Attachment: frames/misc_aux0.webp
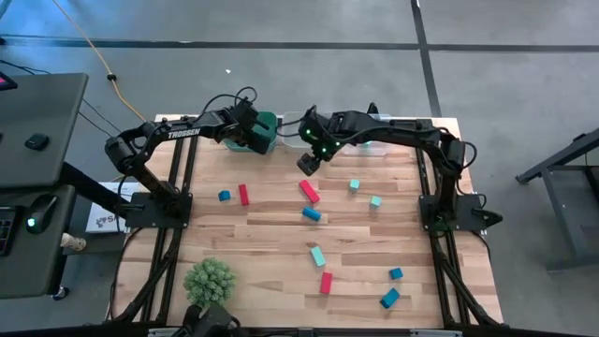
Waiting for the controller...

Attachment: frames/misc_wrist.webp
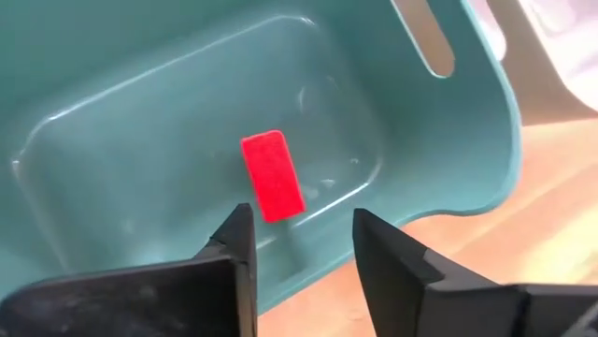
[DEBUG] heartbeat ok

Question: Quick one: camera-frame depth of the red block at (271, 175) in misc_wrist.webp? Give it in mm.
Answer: 134 millimetres

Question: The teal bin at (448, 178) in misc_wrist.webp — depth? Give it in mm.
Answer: 126 millimetres

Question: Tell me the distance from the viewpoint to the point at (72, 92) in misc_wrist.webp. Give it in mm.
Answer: 149 millimetres

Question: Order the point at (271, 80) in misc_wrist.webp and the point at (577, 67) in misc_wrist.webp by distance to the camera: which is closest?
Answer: the point at (271, 80) in misc_wrist.webp

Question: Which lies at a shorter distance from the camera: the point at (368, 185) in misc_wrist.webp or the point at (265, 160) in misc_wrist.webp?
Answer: the point at (265, 160) in misc_wrist.webp

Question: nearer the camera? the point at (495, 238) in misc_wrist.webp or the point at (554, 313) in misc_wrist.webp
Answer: the point at (554, 313) in misc_wrist.webp

